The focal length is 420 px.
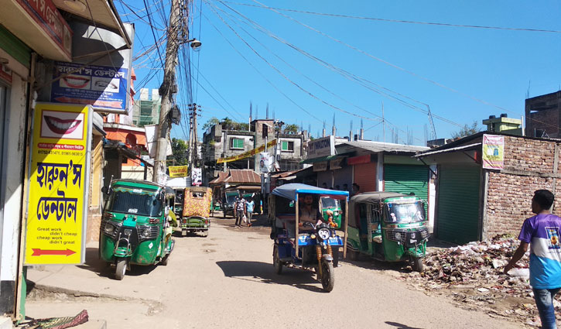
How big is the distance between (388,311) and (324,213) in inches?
180

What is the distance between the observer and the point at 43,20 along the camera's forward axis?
15.0 feet

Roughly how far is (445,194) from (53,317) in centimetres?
1482

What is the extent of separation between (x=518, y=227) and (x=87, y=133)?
1452cm

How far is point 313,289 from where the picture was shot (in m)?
9.34

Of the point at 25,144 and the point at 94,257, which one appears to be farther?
the point at 94,257

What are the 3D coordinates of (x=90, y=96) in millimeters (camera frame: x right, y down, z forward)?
(-2619, -941, 5742)

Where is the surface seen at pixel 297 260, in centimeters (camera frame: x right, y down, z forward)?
(40, 226, 978)

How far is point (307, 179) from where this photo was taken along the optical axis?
3100 cm

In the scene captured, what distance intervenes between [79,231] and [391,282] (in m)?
7.76

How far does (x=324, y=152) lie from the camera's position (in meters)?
27.8

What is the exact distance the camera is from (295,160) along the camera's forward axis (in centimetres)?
5594

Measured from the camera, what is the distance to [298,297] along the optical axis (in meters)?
8.48

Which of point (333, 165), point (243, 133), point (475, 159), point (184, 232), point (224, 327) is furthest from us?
point (243, 133)

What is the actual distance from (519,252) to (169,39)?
12642 millimetres

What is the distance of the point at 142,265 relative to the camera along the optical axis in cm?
1030

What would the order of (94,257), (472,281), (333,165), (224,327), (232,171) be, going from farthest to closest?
(232,171), (333,165), (94,257), (472,281), (224,327)

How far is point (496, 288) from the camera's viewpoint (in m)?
9.14

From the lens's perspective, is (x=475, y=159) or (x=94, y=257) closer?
(x=94, y=257)

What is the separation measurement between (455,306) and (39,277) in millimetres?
8129

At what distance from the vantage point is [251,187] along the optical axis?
4178 cm

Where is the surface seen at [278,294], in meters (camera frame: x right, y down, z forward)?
(-0.03, 2.73, 8.73)
